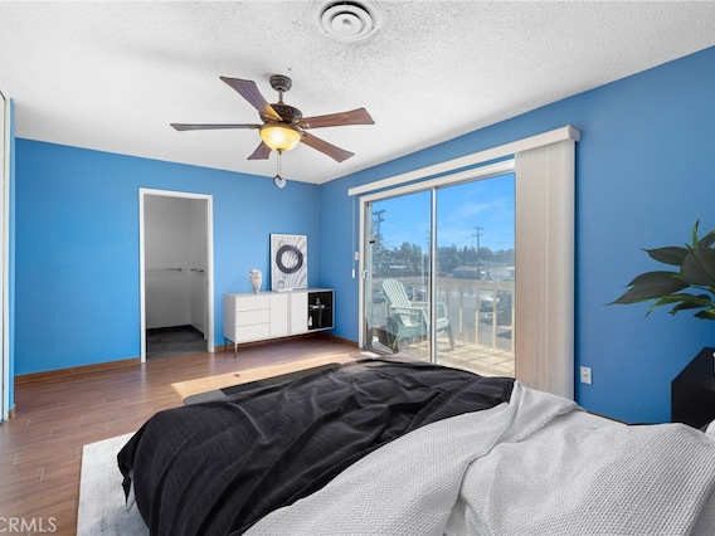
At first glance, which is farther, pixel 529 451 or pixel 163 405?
pixel 163 405

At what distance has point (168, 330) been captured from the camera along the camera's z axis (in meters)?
6.45

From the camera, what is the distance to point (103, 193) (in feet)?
13.8

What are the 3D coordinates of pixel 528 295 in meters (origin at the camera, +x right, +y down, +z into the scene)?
(1.39, 0.22, 2.93)

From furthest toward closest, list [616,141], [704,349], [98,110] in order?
1. [98,110]
2. [616,141]
3. [704,349]

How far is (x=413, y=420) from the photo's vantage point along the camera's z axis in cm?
145

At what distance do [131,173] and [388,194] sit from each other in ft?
9.82

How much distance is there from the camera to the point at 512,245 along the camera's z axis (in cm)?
326

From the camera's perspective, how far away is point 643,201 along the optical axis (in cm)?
237

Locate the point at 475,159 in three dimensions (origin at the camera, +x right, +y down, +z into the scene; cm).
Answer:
(108, -100, 333)

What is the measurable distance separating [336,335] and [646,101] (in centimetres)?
446

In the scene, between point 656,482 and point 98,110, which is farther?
point 98,110

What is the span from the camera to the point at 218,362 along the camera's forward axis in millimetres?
4437

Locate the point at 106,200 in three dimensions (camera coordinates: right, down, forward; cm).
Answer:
(-280, -75, 424)

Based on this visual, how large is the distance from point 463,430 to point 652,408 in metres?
1.96

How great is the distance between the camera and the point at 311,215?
230 inches

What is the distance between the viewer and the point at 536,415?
1.44 meters

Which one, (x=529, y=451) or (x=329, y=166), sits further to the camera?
(x=329, y=166)

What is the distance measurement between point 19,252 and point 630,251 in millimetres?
5394

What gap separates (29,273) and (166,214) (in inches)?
107

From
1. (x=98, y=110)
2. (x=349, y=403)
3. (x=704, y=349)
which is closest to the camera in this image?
(x=349, y=403)

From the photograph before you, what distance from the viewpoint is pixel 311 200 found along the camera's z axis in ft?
19.1

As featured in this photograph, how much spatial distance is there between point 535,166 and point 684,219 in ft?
3.43
